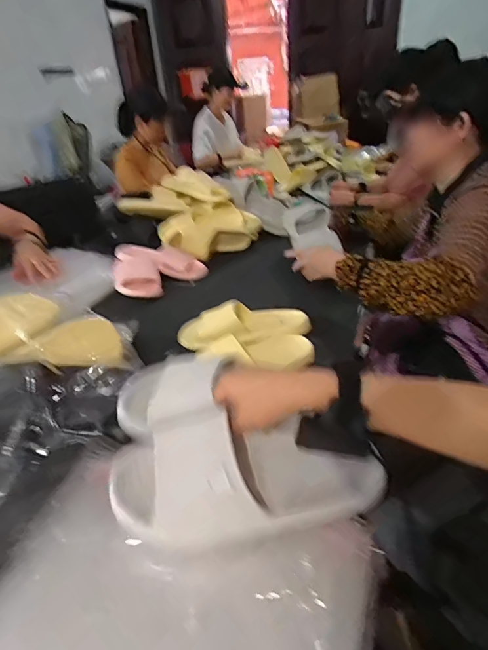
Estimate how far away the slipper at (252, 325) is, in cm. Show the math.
Edge pixels: (177, 334), (306, 315)
True size parallel to the image plane ~ 26.1 cm
Apparent size = sqrt((306 - 177)**2 + (334 - 315)**2) = 130 px
Focal length ~ 390 px
Depth = focal length * true size / apparent size = 390 * 26.1 / 130 = 78.3 cm
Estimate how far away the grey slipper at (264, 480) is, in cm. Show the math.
Edge pixels: (118, 523), (373, 458)
True size parallel to the image plane ~ 25.3 cm
Apparent size = sqrt((373 - 118)**2 + (523 - 458)**2) = 263 px
Depth = focal length * true size / apparent size = 390 * 25.3 / 263 = 37.5 cm
